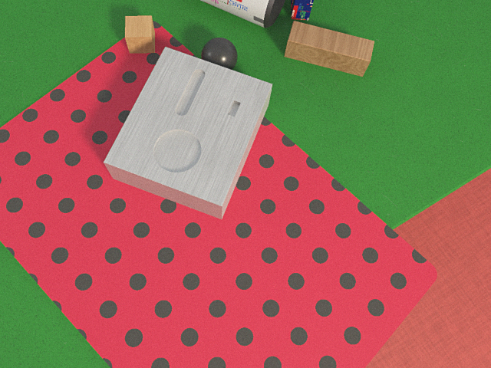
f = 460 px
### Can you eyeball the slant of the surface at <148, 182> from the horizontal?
89 degrees

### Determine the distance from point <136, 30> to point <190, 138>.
5.9 inches

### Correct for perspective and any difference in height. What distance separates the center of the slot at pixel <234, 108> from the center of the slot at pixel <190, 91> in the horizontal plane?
1.9 inches

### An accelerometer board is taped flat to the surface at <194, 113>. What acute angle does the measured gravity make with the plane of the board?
90 degrees

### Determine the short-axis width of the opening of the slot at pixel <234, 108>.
0.3 inches

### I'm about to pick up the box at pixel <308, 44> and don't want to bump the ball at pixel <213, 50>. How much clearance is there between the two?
2.2 inches

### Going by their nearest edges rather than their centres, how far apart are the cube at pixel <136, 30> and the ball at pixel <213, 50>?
2.2 inches

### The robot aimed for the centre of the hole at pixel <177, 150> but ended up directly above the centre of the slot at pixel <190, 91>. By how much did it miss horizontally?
2.6 inches

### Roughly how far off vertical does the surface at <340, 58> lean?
0 degrees

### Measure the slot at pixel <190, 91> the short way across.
0.5 inches

